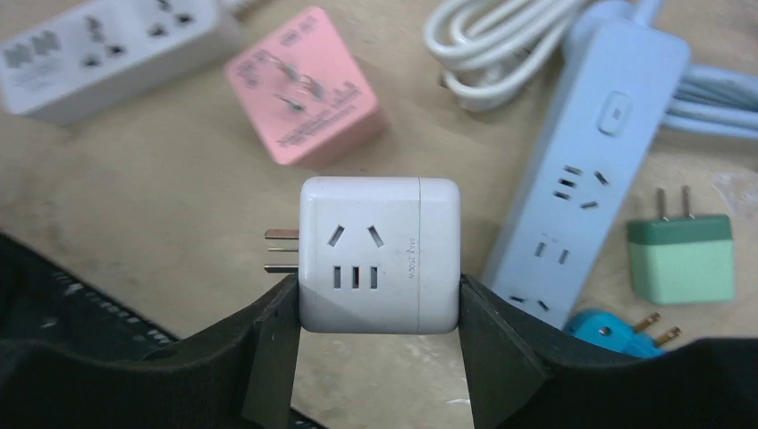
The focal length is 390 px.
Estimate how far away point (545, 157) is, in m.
0.186
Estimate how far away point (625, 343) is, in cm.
21.2
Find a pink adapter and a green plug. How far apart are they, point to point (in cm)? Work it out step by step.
Pink adapter: at (304, 91), depth ~ 19.2 cm
Green plug: at (683, 246), depth ~ 19.7 cm
Gap across the image ~ 20.8 cm
Depth gap = 19.7 - 19.2 = 0.5 cm
Distance = sqrt(gap across the image**2 + depth gap**2) = sqrt(20.8**2 + 0.5**2) = 20.8 cm
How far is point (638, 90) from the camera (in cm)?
17.3
